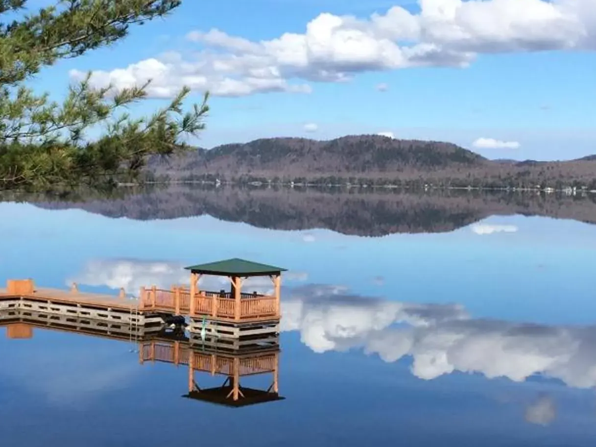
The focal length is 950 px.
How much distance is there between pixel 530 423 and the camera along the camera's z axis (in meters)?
27.7

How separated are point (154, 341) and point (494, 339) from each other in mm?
14906

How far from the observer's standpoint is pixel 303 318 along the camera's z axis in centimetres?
4643

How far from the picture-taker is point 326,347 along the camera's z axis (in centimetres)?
3946

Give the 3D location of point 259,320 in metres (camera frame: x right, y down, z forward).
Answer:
(-1.64, 4.09, 40.13)

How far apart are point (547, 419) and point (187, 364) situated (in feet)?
50.4

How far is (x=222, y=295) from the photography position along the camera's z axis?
137ft

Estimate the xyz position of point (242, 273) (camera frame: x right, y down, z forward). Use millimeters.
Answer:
(-2345, 2089, 39784)

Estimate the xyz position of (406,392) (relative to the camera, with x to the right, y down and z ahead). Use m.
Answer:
(3.56, 5.58, 31.50)

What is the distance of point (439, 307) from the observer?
49900 millimetres

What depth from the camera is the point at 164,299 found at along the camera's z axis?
144ft

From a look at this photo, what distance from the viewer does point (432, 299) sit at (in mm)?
53220

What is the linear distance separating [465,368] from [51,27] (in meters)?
29.6

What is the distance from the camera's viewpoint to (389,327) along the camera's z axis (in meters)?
43.7

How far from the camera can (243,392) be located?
32394mm
